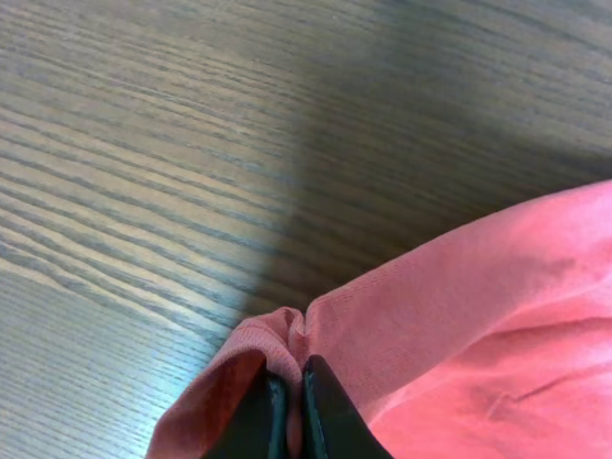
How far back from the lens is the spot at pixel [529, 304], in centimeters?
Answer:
19.2 centimeters
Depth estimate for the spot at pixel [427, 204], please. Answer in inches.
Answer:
8.1 inches
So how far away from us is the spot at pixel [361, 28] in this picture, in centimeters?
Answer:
20.6 centimeters
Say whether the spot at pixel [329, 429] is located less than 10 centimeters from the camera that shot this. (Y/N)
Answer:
Y
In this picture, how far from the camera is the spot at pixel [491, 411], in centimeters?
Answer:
19.9 centimeters
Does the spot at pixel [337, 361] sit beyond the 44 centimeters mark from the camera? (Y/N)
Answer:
N
